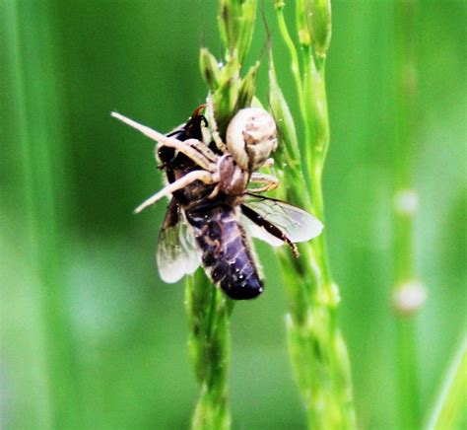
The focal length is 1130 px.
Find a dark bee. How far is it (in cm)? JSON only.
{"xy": [221, 200], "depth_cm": 8.1}
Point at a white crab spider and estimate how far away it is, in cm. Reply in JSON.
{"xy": [226, 165], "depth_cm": 7.7}
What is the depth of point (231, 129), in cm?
7.5
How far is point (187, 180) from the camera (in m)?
0.079
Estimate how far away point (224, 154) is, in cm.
7.7
